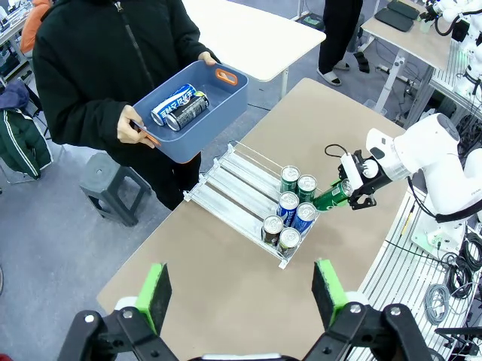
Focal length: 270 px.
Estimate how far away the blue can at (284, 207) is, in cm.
65.4
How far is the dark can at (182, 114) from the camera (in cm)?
72.0
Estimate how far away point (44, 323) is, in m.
1.364
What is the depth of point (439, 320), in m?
0.702
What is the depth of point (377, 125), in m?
0.982
